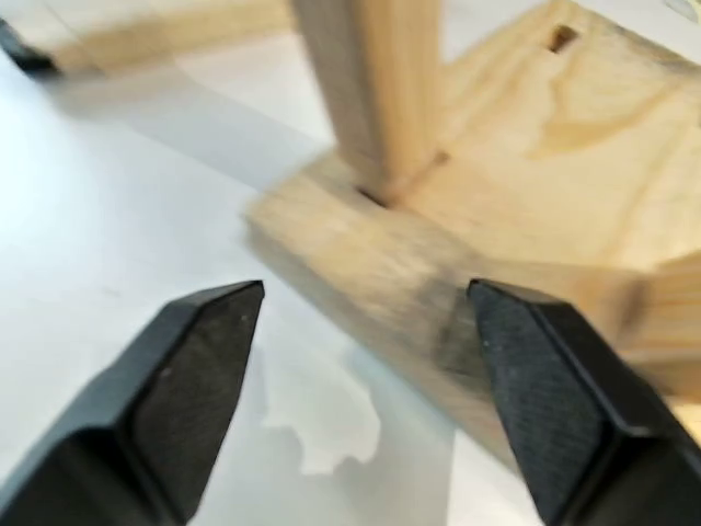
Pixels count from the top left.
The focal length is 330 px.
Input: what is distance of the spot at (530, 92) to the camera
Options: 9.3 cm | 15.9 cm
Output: 15.9 cm
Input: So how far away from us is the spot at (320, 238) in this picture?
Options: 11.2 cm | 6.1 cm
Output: 11.2 cm
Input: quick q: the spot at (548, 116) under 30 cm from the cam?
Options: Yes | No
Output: Yes
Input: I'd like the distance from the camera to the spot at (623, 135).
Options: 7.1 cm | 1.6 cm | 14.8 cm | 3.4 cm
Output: 14.8 cm
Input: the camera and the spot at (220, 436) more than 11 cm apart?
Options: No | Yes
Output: No
